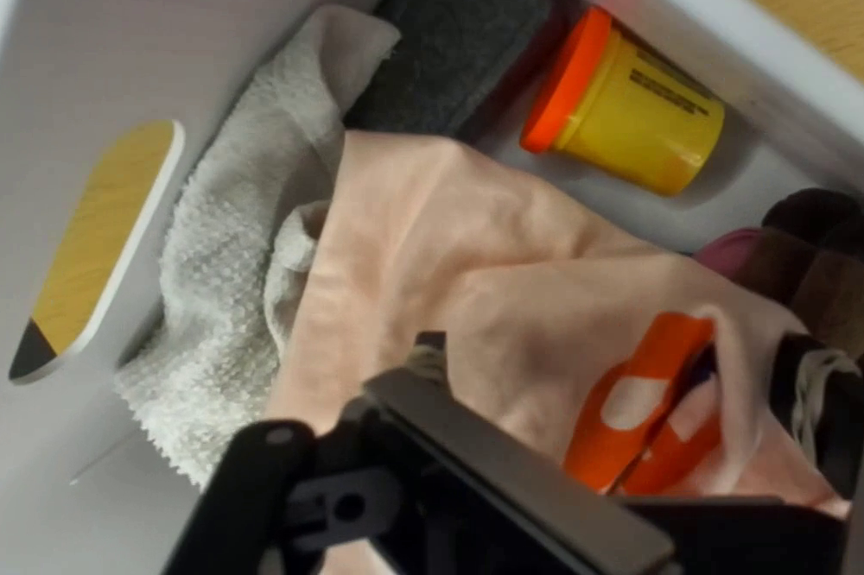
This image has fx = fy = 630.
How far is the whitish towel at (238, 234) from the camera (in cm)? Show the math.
Physical span ≈ 4.5 cm
Opposite edges: (172, 210), (311, 261)
Apparent span = √((311 − 172)² + (261 − 210)²) = 148 px
Distance from the camera = focal length × physical span ÷ apparent span = 630 × 4.5 ÷ 148 = 19.2 cm
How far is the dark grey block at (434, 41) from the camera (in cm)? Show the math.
Physical span ≈ 5.5 cm
Opposite edges: (378, 3), (516, 97)
Apparent span = √((516 − 378)² + (97 − 3)²) = 167 px
Distance from the camera = focal length × physical span ÷ apparent span = 630 × 5.5 ÷ 167 = 20.7 cm
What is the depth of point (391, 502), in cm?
10.7
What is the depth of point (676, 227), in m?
0.249
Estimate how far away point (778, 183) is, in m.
0.234
